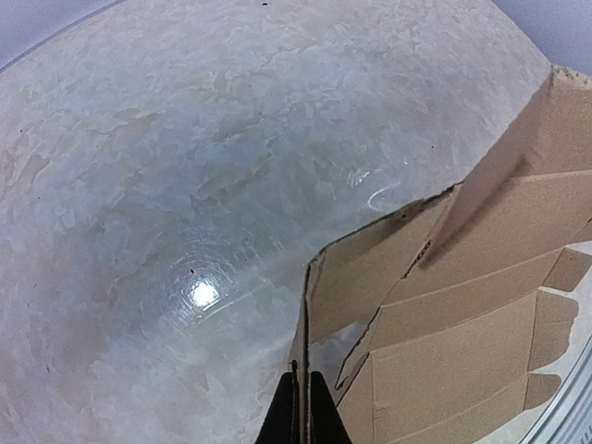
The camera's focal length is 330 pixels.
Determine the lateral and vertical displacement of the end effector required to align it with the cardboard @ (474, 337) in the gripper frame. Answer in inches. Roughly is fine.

6 in right; 4 in down

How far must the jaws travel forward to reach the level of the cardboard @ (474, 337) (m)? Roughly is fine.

~0.11 m

